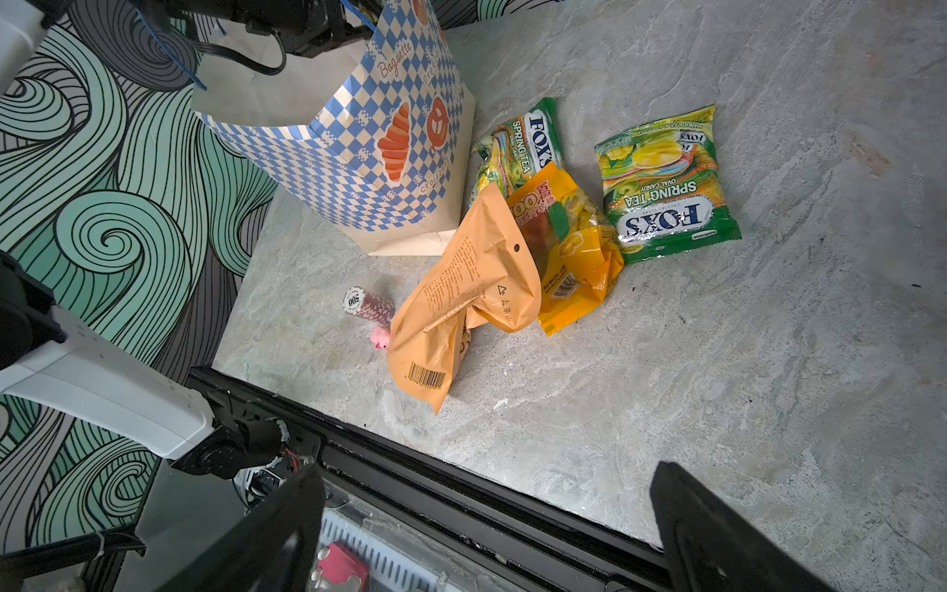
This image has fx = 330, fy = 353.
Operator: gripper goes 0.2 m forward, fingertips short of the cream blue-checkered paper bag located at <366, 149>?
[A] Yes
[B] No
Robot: A
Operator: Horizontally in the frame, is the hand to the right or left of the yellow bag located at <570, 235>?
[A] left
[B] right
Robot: A
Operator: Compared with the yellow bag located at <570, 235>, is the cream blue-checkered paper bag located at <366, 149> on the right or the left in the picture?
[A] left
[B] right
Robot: A
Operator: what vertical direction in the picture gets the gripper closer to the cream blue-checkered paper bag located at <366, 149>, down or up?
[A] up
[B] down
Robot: A
